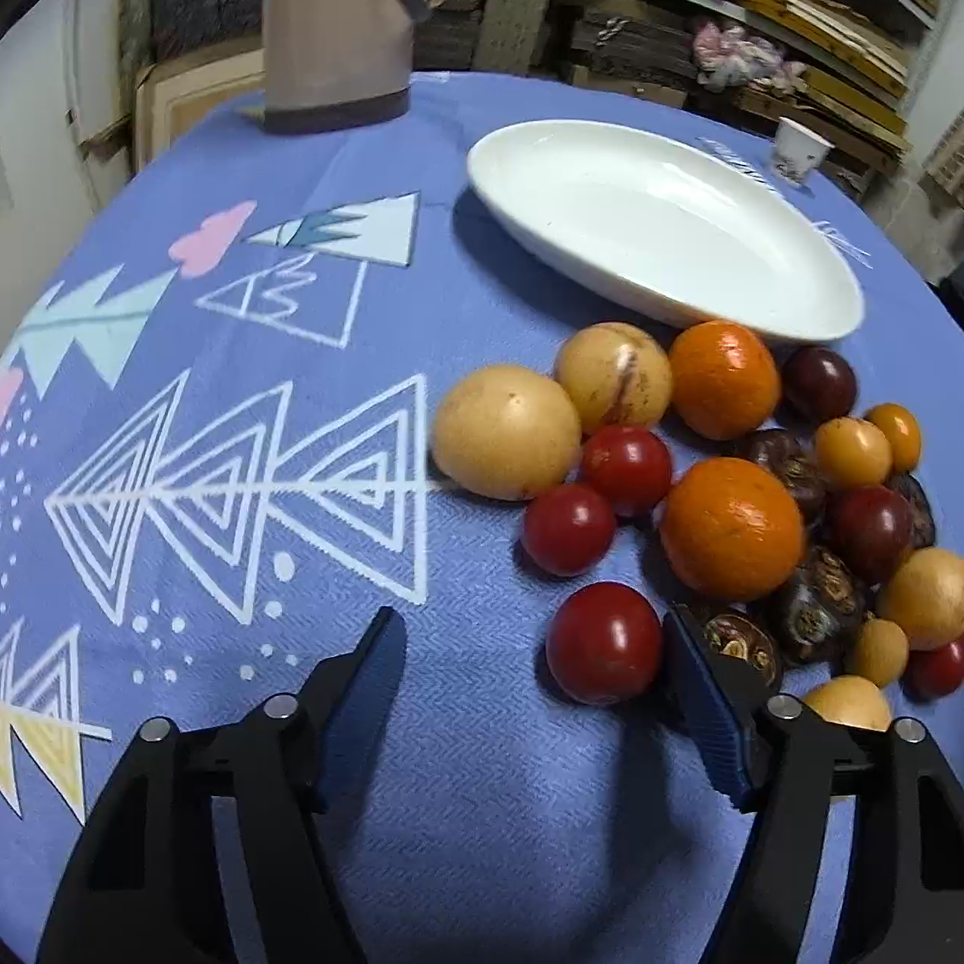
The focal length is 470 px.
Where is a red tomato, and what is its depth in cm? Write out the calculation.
Position in the image: (568, 523)
Opposite edges: (534, 562), (601, 496)
Size in pixels = sqrt((601 - 534)^2 + (562 - 496)^2) = 94 px
True size ≈ 2.6 cm
Depth = focal length * true size / size in pixels = 470 * 2.6 / 94 = 13.0 cm
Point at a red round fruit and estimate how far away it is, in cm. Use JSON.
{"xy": [606, 636], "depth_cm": 11.0}
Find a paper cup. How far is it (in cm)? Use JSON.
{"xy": [800, 149], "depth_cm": 38.9}
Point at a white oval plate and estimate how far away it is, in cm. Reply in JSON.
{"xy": [648, 221], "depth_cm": 26.0}
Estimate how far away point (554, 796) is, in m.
0.109
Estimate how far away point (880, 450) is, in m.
0.158
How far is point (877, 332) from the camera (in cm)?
27.6
